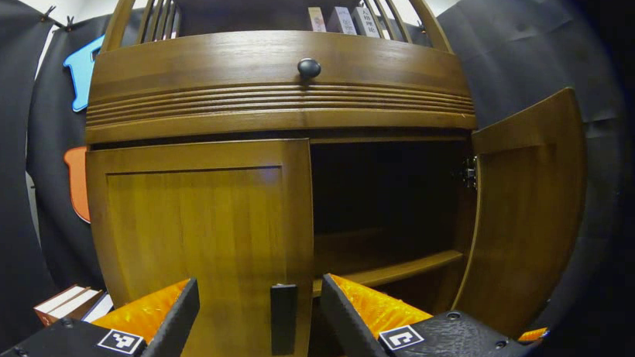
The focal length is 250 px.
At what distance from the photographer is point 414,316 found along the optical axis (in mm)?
94

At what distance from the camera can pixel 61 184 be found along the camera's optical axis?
44.8 cm

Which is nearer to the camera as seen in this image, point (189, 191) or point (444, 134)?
point (189, 191)

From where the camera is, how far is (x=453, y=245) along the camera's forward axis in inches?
14.46

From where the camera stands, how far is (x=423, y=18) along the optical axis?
36.2 centimetres

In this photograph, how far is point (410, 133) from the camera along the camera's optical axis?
0.309 metres

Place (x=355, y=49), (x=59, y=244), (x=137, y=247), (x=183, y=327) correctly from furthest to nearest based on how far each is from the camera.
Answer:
(x=59, y=244), (x=355, y=49), (x=137, y=247), (x=183, y=327)

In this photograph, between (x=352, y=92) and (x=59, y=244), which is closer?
(x=352, y=92)

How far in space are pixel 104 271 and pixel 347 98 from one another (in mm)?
390

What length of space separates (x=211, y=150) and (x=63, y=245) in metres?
0.777

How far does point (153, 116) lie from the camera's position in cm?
21.5

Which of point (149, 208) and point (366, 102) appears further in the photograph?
point (366, 102)

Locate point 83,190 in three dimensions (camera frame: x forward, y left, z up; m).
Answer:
(0.492, 0.690, -0.048)

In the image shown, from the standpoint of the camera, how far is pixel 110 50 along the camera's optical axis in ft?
0.664

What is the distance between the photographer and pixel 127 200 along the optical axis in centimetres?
21.1

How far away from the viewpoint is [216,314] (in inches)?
10.02

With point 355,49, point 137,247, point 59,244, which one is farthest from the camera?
point 59,244

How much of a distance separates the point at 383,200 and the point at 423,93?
0.353 metres

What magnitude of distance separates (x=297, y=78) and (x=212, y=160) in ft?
0.468

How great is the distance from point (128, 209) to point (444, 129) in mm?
422

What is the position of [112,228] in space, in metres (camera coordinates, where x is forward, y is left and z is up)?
(0.206, 0.229, -0.069)

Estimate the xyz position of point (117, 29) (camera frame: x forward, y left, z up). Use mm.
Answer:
(205, 275, 254)

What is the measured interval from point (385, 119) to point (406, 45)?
156mm
